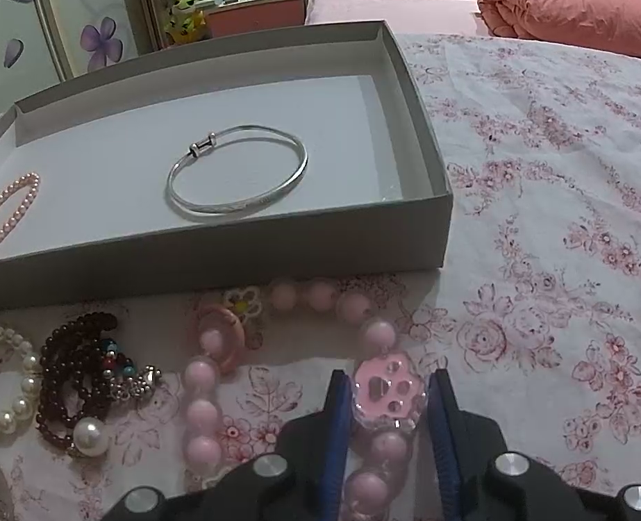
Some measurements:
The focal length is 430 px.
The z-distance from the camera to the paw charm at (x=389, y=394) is 118 millimeters.
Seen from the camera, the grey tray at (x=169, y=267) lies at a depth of 147 millimeters.
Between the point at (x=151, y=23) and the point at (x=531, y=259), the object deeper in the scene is the point at (x=151, y=23).
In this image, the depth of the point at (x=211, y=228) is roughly 134 millimeters.
